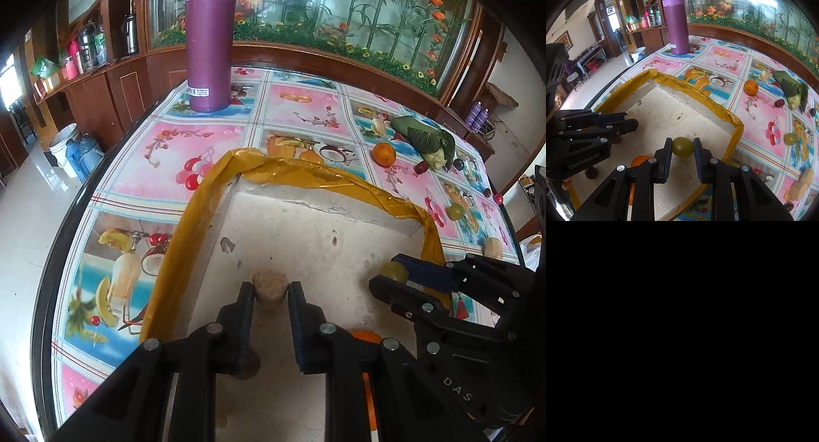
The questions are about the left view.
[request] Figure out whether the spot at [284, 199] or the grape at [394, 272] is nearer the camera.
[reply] grape at [394, 272]
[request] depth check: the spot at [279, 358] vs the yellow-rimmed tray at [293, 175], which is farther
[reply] yellow-rimmed tray at [293, 175]
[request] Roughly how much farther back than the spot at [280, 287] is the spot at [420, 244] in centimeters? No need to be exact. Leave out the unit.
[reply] 4
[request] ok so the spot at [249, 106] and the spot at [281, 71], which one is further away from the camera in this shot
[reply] spot at [281, 71]
